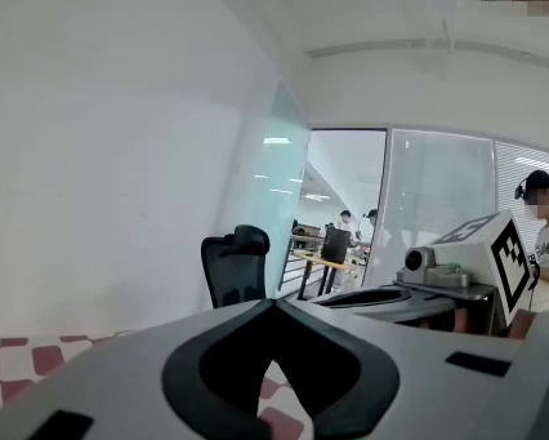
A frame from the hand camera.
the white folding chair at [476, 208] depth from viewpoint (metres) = no white folding chair in view
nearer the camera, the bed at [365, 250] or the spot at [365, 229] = not found
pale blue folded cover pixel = no pale blue folded cover in view
